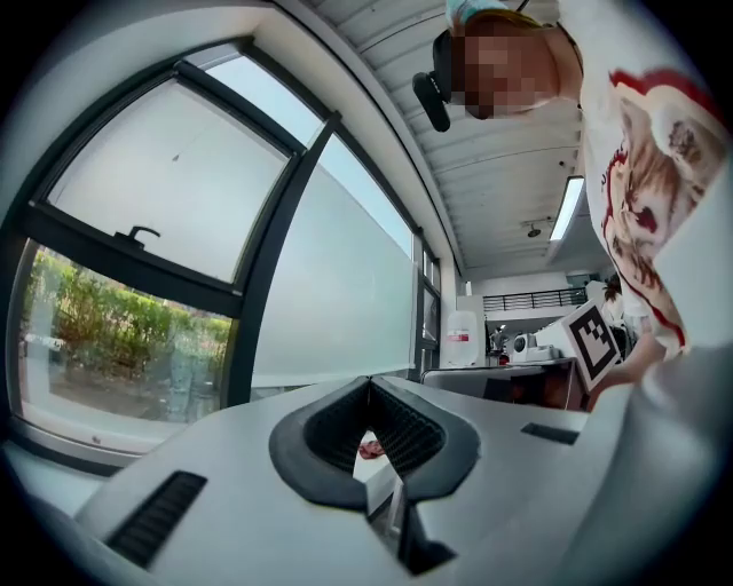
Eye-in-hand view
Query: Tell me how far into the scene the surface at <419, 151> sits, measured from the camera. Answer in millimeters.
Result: About 1329 mm from the camera.
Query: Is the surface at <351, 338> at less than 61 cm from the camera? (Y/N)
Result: N
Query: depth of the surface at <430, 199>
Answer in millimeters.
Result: Maybe 1838 mm.
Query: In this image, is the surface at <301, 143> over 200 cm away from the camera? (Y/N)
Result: N
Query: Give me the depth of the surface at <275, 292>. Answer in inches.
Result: I'd estimate 26.9 in.
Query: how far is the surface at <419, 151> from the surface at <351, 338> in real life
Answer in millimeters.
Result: Somewhere around 1741 mm.
